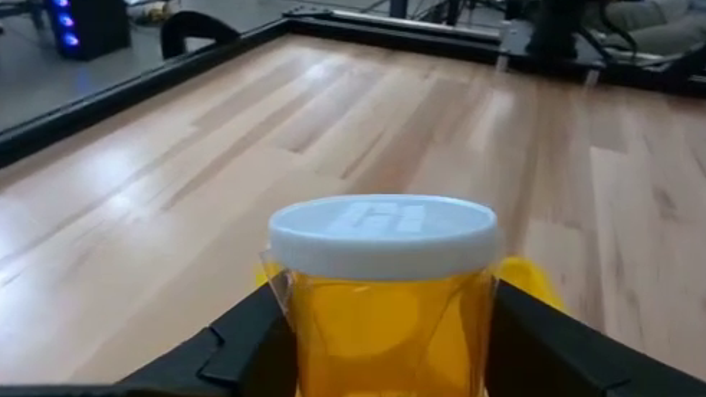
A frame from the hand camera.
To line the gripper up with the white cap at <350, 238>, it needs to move 1.0 centimeters to the left.
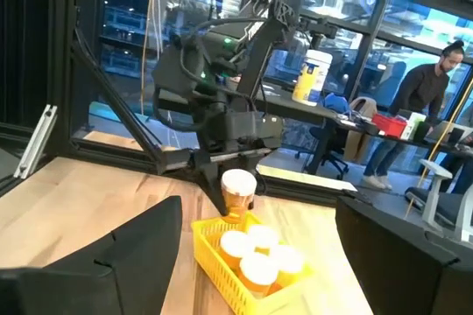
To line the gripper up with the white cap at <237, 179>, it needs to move 1.0 centimeters to the left.
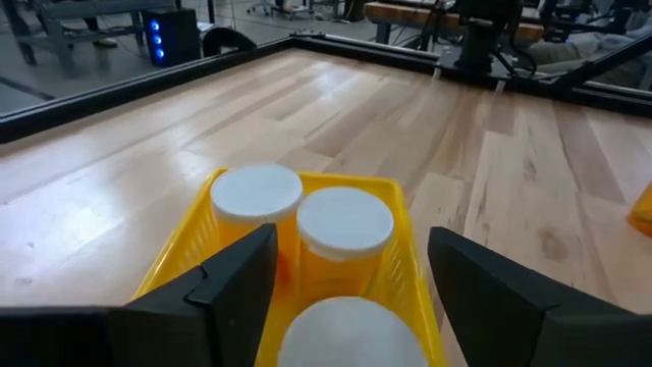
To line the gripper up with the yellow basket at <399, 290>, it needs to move 2.2 centimeters to the right.
